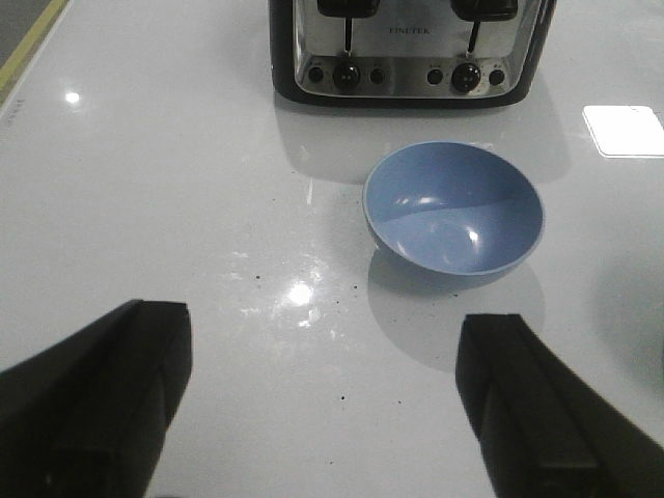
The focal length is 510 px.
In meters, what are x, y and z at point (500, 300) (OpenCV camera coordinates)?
(0.130, 0.058, 0.397)

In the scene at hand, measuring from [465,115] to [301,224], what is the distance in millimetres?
222

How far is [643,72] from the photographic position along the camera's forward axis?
58.2 centimetres

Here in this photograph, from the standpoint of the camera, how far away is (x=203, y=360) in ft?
1.19

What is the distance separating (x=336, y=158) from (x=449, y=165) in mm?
114

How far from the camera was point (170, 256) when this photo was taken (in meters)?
0.42

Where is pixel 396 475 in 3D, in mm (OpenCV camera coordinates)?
(40, 155, 318)

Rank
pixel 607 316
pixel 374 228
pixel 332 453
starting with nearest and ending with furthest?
pixel 332 453 → pixel 374 228 → pixel 607 316

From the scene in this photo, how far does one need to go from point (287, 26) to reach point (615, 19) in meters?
0.45

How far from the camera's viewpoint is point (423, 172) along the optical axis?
1.440 feet

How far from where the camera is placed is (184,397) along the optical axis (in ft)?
1.14

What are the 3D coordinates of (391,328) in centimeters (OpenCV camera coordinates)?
(4.4, 7.7, 38.1)

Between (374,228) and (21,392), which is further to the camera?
(374,228)

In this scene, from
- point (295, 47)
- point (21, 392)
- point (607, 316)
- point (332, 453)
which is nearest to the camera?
point (21, 392)

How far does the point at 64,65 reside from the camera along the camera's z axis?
58.7cm

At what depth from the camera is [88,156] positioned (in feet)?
1.62

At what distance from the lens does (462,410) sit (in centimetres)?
34.2

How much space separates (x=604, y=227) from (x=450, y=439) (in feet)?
0.77

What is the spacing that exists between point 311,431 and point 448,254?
7.00 inches

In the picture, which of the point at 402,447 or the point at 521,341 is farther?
the point at 402,447

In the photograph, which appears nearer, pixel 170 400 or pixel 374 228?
pixel 170 400

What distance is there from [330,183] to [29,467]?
415 millimetres

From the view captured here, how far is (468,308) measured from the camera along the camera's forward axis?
39.1 cm
